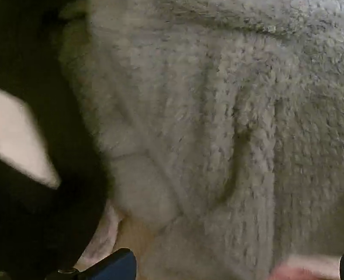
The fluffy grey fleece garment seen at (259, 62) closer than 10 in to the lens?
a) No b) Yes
b
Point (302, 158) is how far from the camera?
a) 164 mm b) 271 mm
a
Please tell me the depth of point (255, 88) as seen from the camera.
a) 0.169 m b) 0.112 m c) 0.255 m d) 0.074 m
a
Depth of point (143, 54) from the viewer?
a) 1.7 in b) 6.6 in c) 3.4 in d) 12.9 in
b
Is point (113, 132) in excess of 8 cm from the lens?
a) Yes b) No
a
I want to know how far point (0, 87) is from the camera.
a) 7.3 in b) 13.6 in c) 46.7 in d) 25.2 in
a
